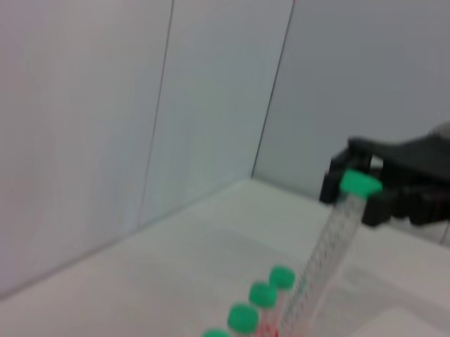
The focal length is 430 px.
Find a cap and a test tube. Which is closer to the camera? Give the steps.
Cap: pixel (242, 317), depth ≈ 28.7 cm
Test tube: pixel (263, 294), depth ≈ 31.8 cm
Compare the depths: 28.7 < 31.8
Closer to the camera: cap
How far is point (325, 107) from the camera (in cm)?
80.4
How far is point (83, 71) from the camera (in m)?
0.403
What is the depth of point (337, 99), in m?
0.791
